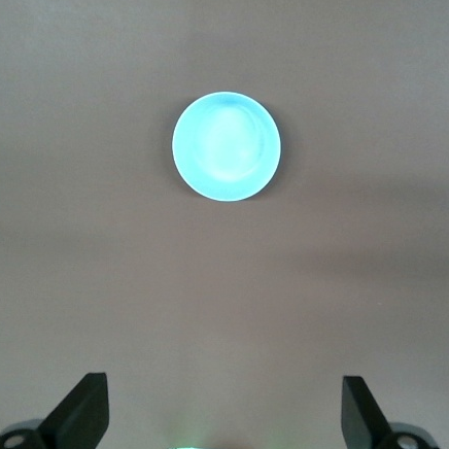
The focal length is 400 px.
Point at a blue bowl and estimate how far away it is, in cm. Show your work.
Pixel: (228, 145)
Endpoints: (171, 146), (281, 146)
Apparent span = 281 - 171 = 110 px
True span ~ 12.2 cm
Depth = focal length * true span / apparent span = 400 * 12.2 / 110 = 44.4 cm
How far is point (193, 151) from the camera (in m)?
0.47
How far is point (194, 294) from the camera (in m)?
0.55
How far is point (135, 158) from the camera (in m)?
0.48
